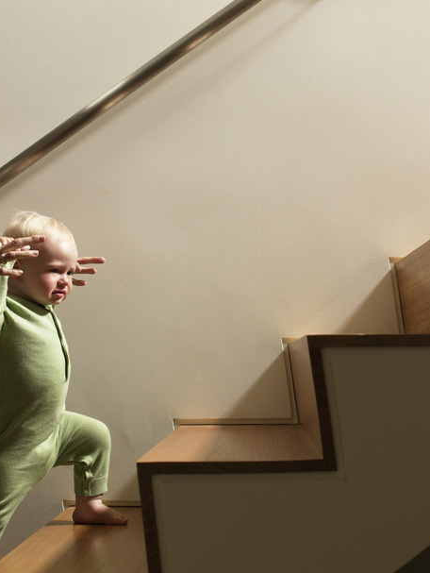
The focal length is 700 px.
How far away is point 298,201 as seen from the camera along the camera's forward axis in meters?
1.37

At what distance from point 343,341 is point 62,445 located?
0.59 metres

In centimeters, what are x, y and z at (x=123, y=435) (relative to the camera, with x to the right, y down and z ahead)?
(-17, 27, 133)

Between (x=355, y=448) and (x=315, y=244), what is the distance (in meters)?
0.62

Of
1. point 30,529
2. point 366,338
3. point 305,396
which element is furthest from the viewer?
point 30,529

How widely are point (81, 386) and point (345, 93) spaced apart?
0.77 m

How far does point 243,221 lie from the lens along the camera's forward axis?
1.37 meters

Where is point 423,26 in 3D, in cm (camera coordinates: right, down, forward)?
(43, -53, 139)

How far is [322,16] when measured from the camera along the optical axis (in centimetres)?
140

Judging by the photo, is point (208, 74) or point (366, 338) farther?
point (208, 74)

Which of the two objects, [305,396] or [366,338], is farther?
[305,396]

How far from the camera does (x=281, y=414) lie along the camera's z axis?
1.32 meters

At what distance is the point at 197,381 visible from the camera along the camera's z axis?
4.39 ft

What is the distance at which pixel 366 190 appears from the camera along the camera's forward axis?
1370 millimetres

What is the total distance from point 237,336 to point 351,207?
0.34 metres

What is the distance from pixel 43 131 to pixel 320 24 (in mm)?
603

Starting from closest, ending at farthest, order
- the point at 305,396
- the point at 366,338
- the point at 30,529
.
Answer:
the point at 366,338, the point at 305,396, the point at 30,529

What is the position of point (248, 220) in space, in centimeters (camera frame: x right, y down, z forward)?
(7, -13, 137)

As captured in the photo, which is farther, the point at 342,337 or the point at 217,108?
the point at 217,108

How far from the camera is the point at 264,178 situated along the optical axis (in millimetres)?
1377

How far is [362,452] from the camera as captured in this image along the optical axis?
801 mm

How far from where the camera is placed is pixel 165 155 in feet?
4.55

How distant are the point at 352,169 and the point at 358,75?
199mm
